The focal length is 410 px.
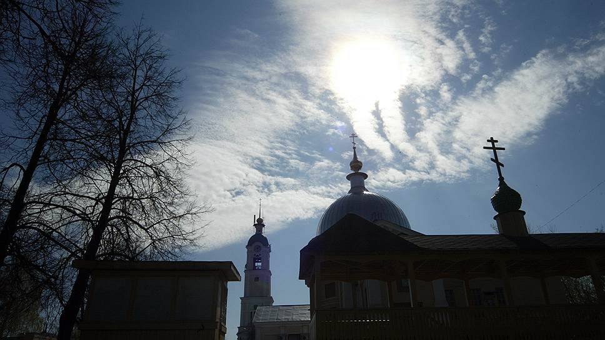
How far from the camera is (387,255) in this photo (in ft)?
49.5

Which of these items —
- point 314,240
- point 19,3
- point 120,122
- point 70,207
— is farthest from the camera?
point 314,240

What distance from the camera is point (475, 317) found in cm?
1438

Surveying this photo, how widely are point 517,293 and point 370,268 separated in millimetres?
9846

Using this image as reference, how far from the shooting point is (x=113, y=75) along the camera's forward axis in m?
8.35

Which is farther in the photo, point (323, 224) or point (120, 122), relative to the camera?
point (323, 224)

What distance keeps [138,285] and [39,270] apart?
2957mm

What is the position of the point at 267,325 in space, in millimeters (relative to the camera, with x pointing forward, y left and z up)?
(41969, 3632, -16037)

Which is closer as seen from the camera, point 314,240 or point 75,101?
point 75,101

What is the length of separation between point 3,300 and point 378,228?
13.1 metres

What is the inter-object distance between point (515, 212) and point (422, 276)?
947 centimetres

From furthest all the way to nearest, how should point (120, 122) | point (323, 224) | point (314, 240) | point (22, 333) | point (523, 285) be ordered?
point (323, 224) → point (22, 333) → point (523, 285) → point (314, 240) → point (120, 122)

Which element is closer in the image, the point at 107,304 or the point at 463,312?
the point at 107,304

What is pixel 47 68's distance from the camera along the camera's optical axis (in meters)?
7.24

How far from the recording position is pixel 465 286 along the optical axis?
18.6 m

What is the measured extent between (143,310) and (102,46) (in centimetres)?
720

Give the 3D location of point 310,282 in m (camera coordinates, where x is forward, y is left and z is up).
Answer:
(17.92, -0.34, -4.95)

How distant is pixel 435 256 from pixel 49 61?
13.7 meters

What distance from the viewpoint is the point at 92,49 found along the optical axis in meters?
7.64

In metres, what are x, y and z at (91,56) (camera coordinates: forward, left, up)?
(7.36, 3.80, 2.04)

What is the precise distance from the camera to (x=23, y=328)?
27500 mm

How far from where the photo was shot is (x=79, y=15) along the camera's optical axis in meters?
7.76

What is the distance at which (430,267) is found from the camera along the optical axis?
18344 mm
